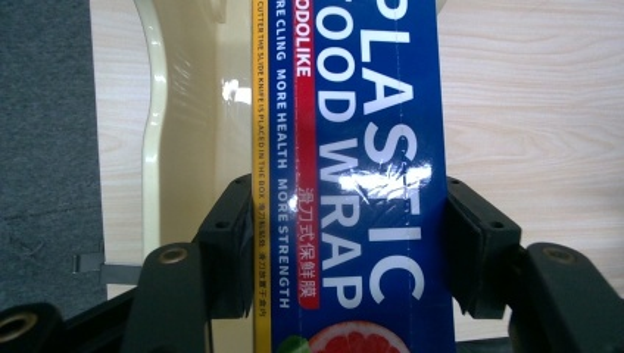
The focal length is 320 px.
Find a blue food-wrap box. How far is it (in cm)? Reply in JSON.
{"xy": [353, 297], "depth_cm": 8.9}
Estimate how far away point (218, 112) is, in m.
0.331
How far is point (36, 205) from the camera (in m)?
0.931
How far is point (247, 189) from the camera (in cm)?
9.6
